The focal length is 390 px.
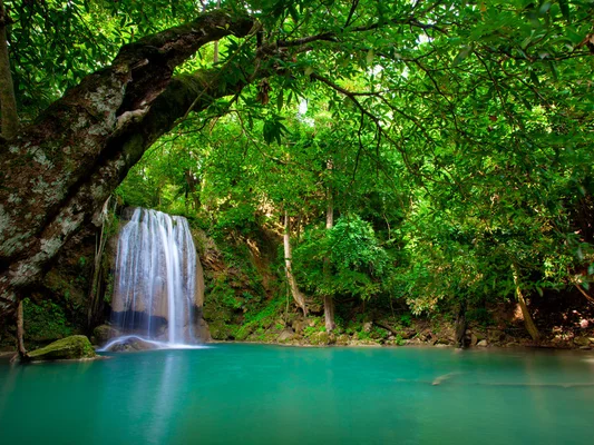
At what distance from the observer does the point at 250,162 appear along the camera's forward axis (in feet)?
16.2

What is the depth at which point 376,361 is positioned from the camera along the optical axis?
9.12 m

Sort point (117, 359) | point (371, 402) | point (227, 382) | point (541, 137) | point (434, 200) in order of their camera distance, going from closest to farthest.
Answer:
point (541, 137) < point (434, 200) < point (371, 402) < point (227, 382) < point (117, 359)

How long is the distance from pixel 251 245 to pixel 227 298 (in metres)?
2.92

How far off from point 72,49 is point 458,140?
3372 mm

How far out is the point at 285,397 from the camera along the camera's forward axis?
5.32m

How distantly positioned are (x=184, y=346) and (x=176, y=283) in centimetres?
245

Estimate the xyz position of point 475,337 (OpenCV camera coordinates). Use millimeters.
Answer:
(5580, 3607, 12131)

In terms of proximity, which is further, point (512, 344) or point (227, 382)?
point (512, 344)

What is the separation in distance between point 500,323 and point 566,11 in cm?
1356

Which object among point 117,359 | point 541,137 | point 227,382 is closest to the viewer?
point 541,137

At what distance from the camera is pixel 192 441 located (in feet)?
11.6

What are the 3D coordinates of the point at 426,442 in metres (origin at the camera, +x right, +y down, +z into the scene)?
(1.17, 2.00, 3.53)

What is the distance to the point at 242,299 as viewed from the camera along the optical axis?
1573cm

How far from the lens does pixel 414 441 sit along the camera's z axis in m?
3.56

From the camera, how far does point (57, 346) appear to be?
27.2 ft

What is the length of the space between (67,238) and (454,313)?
498 inches

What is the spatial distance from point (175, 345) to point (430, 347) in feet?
26.2

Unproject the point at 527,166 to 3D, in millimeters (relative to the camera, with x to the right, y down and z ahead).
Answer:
(1154, -282, 1936)

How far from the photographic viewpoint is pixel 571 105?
6.76 ft

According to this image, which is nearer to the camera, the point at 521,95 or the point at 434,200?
the point at 521,95

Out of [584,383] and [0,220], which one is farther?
[584,383]

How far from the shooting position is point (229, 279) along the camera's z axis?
16.0m
